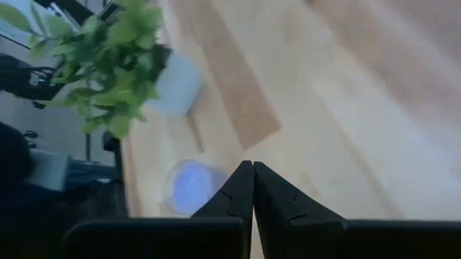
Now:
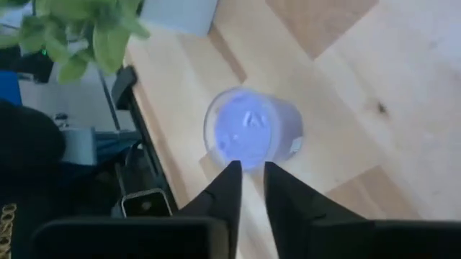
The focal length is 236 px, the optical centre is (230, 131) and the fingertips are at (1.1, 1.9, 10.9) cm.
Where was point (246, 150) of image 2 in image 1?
[188, 201]
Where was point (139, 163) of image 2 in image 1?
[109, 198]
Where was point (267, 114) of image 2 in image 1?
[205, 180]
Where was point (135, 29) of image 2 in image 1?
[137, 114]
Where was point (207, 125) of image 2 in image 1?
[170, 178]
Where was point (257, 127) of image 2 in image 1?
[197, 187]
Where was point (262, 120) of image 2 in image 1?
[201, 183]
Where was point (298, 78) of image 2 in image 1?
[234, 160]
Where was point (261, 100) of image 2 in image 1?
[204, 171]
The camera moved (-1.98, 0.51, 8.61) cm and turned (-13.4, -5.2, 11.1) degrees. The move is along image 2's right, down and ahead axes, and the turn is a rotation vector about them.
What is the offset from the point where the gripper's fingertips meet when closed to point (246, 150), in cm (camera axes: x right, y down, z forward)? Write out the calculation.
Match in image 1: (188, 201)
Lens distortion: small
Without the rotation = (188, 201) rotated by (13.4, 5.2, -11.1) degrees = (219, 148)
Parallax in x = 219 − 246 = -27 px
Pixels from centre = 219 − 230 = -11 px
Depth = (focal length × move right − pixels from centre × move ahead) / parallax = (236 × (-1.98) − (-11) × 8.61) / (-27) = (-467.28 − (-94.71)) / (-27) = -372.57 / (-27) = 13.8 cm
Right of the camera = (x − centre x) × depth / focal length = (246 − 230) × 13.8 / 236 = 0.9 cm
Down from the camera = (y − centre y) × depth / focal length = (150 − 131) × 13.8 / 236 = 1.1 cm
Offset = (right, down, depth) − fingertips = (0.9, 1.1, 13.8) − (1.1, 1.9, 10.9) = (-0.2, -0.8, 2.9) cm
If I closed now, would that point be between the fingertips? no
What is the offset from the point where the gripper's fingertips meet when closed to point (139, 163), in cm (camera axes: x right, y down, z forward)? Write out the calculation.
Match in image 1: (109, 198)
Lens distortion: small, but the point shifts too little to triangulate reliably
Depth by eye ≈ 25.7 cm
Right of the camera = (x − centre x) × depth / focal length = (139 − 230) × 25.7 / 236 = -9.9 cm
Down from the camera = (y − centre y) × depth / focal length = (163 − 131) × 25.7 / 236 = 3.5 cm
Offset = (right, down, depth) − fingertips = (-9.9, 3.5, 25.7) − (1.1, 1.9, 10.9) = (-11.0, 1.6, 14.8) cm
If I closed now, would that point be between the fingertips? no
